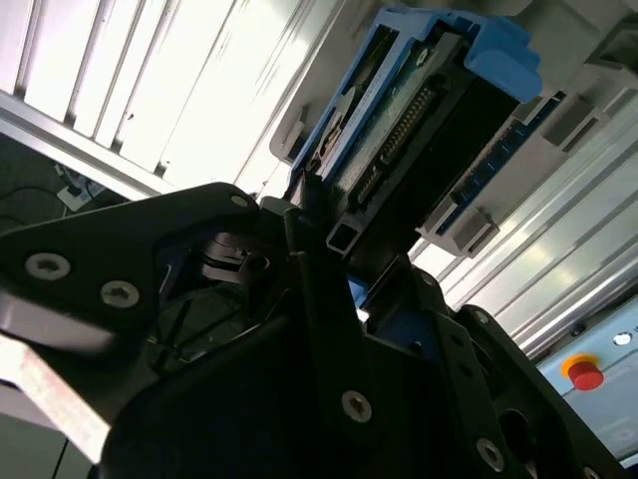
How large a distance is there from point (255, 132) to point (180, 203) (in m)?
0.243

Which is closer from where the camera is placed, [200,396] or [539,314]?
[200,396]

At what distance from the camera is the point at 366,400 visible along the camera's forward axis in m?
0.066

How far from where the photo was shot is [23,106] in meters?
0.316

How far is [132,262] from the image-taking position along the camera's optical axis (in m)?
0.075

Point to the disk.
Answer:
(399, 120)

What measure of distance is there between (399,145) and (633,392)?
0.492 m

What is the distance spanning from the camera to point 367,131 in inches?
5.37

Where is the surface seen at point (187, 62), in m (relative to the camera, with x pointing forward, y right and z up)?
(0.299, -0.098, 0.133)

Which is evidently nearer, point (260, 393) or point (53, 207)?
point (260, 393)

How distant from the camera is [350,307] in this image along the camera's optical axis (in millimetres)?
86

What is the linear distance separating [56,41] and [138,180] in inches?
4.65

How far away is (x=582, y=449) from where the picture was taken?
0.083 m

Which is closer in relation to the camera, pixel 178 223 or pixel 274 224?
pixel 178 223

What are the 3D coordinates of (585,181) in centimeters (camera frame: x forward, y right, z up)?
(33.9, 23.3, 4.9)

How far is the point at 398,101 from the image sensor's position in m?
0.120

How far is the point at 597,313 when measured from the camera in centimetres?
40.6

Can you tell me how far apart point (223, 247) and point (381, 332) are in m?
0.054
